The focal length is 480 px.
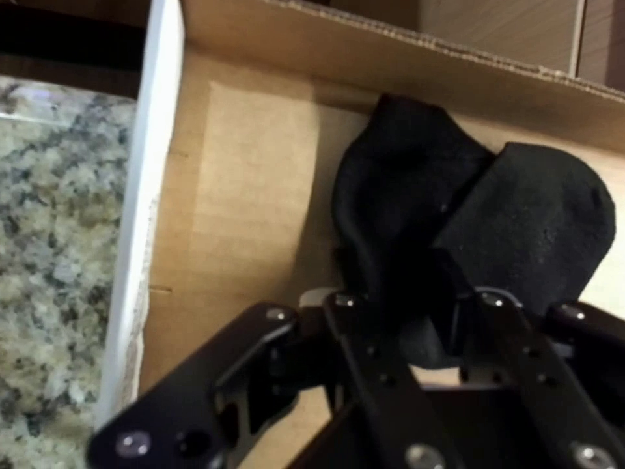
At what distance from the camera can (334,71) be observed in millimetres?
172

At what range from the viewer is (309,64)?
16.8 centimetres

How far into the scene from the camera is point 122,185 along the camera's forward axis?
0.511 feet

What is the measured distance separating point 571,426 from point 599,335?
0.045 m

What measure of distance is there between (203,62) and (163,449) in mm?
128

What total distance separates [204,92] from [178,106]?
0.010 m

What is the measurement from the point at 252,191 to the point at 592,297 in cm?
16.0

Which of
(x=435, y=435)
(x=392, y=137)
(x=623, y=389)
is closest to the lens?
(x=435, y=435)

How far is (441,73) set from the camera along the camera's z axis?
165 mm

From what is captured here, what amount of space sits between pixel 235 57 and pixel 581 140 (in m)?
0.152

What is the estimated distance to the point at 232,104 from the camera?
167 mm

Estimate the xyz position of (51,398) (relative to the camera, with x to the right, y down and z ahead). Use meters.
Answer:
(-0.083, 0.053, 0.152)

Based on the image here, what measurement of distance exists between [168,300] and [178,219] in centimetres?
2.8

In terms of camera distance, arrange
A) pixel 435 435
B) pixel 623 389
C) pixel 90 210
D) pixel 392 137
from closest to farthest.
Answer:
1. pixel 435 435
2. pixel 623 389
3. pixel 90 210
4. pixel 392 137

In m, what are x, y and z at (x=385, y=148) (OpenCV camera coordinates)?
(0.027, -0.032, 0.175)

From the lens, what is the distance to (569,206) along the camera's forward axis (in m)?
0.179

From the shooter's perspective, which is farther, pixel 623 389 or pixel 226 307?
pixel 226 307

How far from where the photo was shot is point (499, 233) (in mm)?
170

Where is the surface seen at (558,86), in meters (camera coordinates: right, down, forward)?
(0.084, -0.051, 0.165)

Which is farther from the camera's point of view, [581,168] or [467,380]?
[581,168]

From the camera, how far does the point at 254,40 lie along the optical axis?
0.511 feet

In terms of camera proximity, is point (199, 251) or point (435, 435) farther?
point (199, 251)

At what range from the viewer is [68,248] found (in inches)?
5.98
